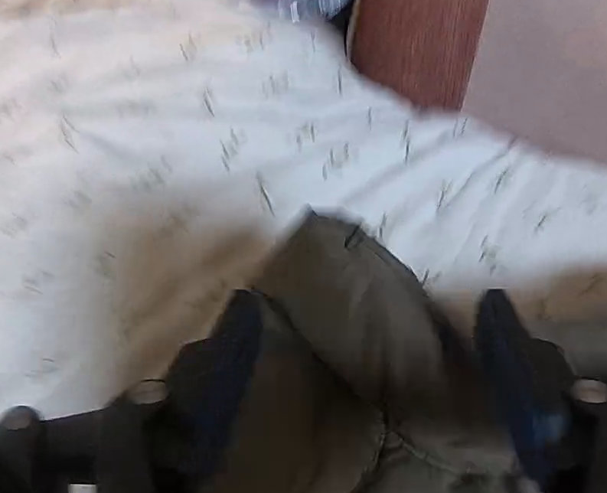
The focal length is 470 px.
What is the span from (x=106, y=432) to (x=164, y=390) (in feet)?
0.047

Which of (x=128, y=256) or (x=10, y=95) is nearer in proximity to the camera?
(x=128, y=256)

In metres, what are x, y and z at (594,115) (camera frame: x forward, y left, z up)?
(0.296, -0.219, 0.094)

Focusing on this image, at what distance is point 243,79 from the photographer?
32.8 cm

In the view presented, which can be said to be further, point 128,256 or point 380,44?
point 380,44

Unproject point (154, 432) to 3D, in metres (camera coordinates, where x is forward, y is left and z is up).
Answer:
(0.076, 0.027, -0.033)

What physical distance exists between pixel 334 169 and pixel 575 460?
256 millimetres

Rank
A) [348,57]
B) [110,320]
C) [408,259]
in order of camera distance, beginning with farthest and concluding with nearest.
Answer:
[348,57], [408,259], [110,320]

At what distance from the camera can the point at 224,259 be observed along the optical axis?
26.9 cm

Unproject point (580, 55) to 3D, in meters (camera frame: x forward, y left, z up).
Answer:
(0.268, -0.193, 0.131)

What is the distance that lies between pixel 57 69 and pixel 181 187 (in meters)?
0.160

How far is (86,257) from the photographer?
26.4 cm

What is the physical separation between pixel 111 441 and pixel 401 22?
1.105 feet

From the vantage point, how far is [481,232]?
295mm

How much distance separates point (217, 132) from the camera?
0.309 m

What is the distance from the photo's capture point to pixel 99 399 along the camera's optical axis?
22.5 cm

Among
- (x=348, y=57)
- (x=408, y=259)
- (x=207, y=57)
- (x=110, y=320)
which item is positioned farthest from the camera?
(x=348, y=57)

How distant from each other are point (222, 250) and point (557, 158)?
269 millimetres

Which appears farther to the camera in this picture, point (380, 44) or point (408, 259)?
point (380, 44)

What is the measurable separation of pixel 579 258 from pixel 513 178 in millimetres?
78

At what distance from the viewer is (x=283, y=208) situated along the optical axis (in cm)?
28.6

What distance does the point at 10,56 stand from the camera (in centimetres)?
32.6

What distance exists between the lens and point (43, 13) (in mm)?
343
